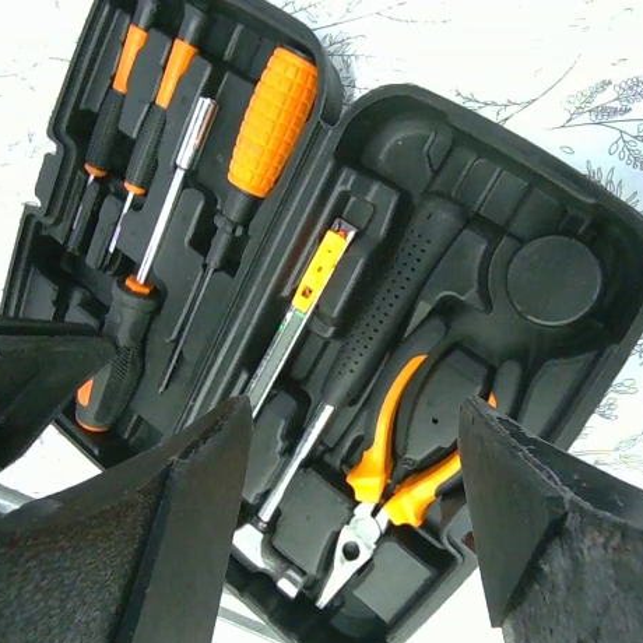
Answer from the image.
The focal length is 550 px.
Input: Moving the hammer located at (386,308) toward the fat orange-handled driver located at (270,119): is that a move to the left or to the right in this view?
(a) left
(b) right
Output: a
Input: Moving the fat orange-handled driver located at (270,119) toward the hammer located at (386,308): up or down, as seen in the picture?
(a) up
(b) down
Output: b
Input: Can you tell me whether moving the gripper 9 centimeters forward would bring its fingertips beyond the fat orange-handled driver located at (270,119)?
(a) No
(b) Yes
Output: a
